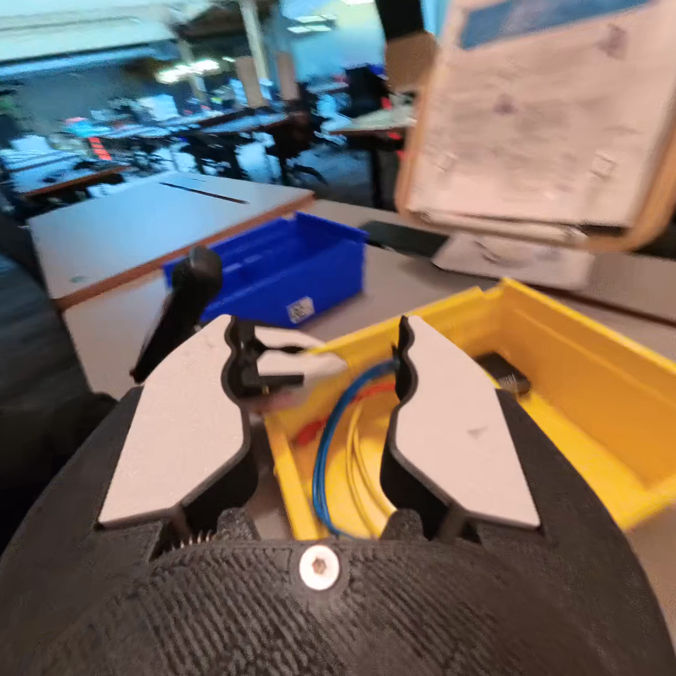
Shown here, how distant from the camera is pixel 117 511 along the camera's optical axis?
0.059m

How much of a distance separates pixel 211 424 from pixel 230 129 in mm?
3873

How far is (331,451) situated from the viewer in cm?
33.4

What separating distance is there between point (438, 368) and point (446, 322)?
0.275 m

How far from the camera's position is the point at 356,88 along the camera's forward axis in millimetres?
4155

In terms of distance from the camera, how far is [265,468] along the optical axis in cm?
34.1

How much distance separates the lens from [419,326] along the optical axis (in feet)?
0.394

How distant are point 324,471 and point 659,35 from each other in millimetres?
563

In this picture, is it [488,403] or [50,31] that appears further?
[50,31]

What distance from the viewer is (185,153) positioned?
171.43 inches

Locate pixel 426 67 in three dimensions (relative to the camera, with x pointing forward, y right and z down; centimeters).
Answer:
(171.8, 44.3, -137.9)

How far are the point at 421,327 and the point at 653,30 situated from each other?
1.659ft

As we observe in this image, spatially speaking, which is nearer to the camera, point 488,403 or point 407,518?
point 407,518

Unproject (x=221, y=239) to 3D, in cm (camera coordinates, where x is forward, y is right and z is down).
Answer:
(88.7, -32.3, -26.9)

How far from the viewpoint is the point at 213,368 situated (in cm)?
9.4

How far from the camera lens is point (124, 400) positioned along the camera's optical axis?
0.269 feet

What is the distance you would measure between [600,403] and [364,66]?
4.915m

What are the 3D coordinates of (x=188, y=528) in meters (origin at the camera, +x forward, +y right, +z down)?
(0.063, -0.030, 0.038)

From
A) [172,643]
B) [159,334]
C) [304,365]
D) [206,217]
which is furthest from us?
[206,217]

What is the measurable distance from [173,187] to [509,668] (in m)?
1.756

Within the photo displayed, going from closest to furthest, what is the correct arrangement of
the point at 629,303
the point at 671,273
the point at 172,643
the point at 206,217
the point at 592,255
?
the point at 172,643, the point at 629,303, the point at 671,273, the point at 592,255, the point at 206,217

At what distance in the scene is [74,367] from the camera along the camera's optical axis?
70.96 inches

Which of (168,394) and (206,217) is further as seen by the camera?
(206,217)
